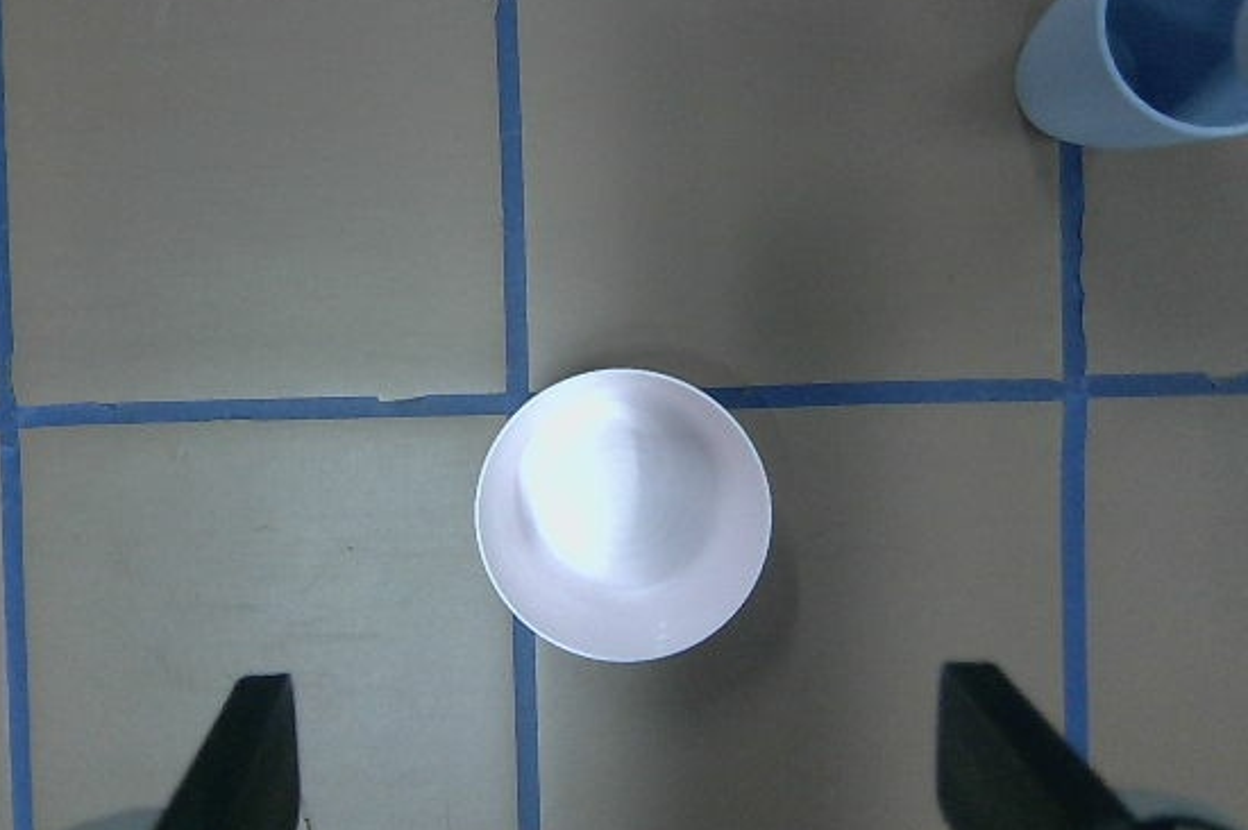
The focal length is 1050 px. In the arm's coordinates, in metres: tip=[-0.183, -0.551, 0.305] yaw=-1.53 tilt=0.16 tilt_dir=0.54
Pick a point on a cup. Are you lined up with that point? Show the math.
Cup: at (1165, 55)
Going straight down, the gripper lands at: (617, 465)
Gap right in the picture ≈ 0.221 m
Gap up in the picture ≈ 0.165 m
Picture right, in the arm's axes = (cos(yaw), sin(yaw)) = (cos(-1.53), sin(-1.53)) = (0.041, -0.999)
Picture up, in the arm's axes = (-sin(yaw), cos(yaw)) = (0.999, 0.041)
Move = gap right × picture right + gap up × picture up = 0.221 × (0.041, -0.999) + 0.165 × (0.999, 0.041) = (0.174, -0.214) m
New position = tip + move = (-0.183, -0.551) + (0.174, -0.214) = (-0.009, -0.765) m
Length of the move = √(0.174² + (-0.214)²) = 0.276 m
Lined up (within 0.02 m)? 0.276 ≥ 0.02, so no
